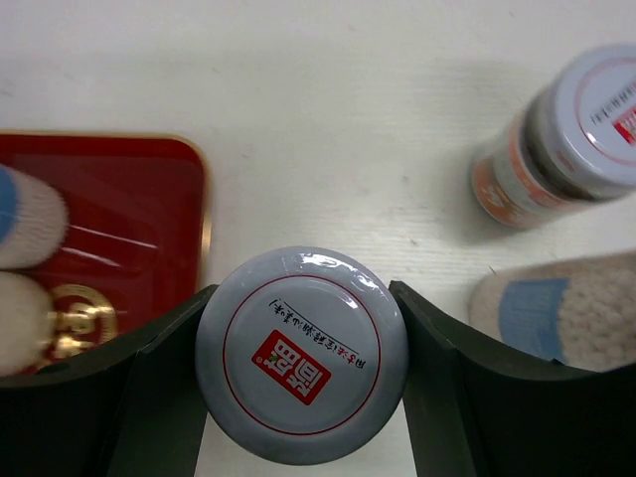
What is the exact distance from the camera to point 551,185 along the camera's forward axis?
17.4cm

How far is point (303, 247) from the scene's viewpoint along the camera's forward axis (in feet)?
0.377

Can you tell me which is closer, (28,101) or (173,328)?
(173,328)

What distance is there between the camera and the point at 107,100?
259mm

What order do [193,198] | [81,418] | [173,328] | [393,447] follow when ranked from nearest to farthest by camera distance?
1. [81,418]
2. [173,328]
3. [393,447]
4. [193,198]

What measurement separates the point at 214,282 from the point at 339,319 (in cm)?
14.9

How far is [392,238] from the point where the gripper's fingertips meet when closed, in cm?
10.9

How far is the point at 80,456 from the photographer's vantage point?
0.063m

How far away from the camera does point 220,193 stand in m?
0.249

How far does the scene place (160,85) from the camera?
26.0 cm

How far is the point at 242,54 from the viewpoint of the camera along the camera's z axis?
0.263 meters

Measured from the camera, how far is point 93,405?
6.3 centimetres

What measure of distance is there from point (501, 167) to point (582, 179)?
4.8 cm

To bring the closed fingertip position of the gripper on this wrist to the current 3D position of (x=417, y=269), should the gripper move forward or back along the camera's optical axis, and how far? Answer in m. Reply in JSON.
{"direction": "forward", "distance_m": 0.091}

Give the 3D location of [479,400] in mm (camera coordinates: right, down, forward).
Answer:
(26, 26, 63)

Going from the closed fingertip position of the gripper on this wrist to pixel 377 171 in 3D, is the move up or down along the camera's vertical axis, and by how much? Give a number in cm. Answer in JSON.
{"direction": "up", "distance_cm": 6.4}

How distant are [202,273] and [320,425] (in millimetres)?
149

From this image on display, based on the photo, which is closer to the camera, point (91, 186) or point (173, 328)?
point (173, 328)

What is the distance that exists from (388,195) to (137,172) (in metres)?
0.160

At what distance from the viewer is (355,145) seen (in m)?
0.252

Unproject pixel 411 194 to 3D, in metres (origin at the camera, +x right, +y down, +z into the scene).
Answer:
(0.058, -0.030, 0.247)

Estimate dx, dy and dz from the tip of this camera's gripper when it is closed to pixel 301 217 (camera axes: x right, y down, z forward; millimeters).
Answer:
(-6, -35, 97)

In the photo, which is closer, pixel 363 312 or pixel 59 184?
pixel 363 312

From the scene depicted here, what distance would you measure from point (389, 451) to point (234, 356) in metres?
0.160

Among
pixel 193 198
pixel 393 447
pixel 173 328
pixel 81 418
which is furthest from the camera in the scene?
pixel 193 198

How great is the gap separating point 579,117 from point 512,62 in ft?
0.426

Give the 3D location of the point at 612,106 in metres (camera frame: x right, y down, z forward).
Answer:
(0.117, -0.054, 0.154)
